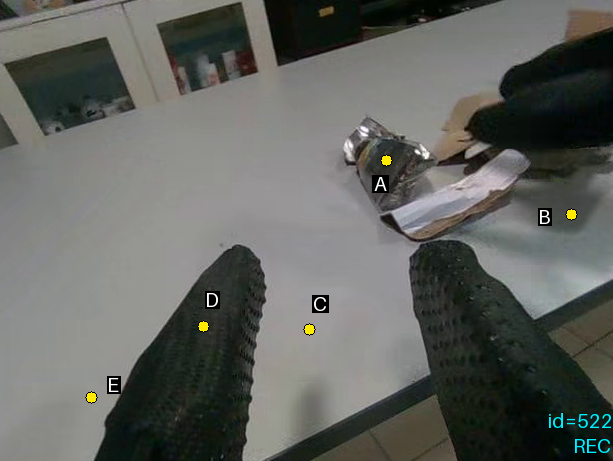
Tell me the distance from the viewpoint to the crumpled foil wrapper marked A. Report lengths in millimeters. 314 millimeters
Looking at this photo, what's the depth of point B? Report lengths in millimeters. 268 millimeters
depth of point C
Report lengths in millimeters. 228 millimeters
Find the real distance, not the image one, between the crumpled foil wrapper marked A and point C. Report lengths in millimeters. 147 millimeters
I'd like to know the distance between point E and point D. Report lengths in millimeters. 189 millimeters
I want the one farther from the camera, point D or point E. point E
